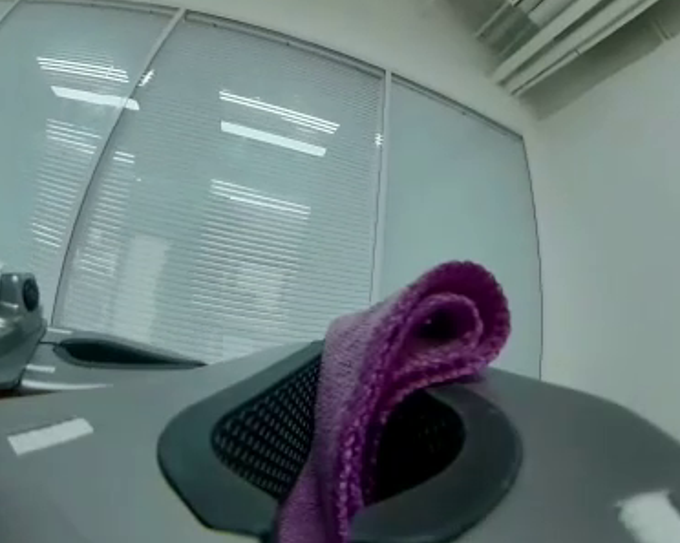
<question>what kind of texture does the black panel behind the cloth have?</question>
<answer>it has a mesh-like texture with lots of small holes.</answer>
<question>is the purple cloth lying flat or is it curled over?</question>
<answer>it's curled over in a loop at the top.</answer>
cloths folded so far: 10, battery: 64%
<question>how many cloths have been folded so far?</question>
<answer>10 cloths</answer>
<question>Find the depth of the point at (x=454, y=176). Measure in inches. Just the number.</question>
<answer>46.5</answer>
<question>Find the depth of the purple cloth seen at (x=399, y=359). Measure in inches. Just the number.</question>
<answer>3.1</answer>
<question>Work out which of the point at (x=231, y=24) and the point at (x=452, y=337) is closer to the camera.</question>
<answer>point at (x=452, y=337)</answer>
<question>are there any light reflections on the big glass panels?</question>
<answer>yes, bright strips of light are reflected in the glass.</answer>
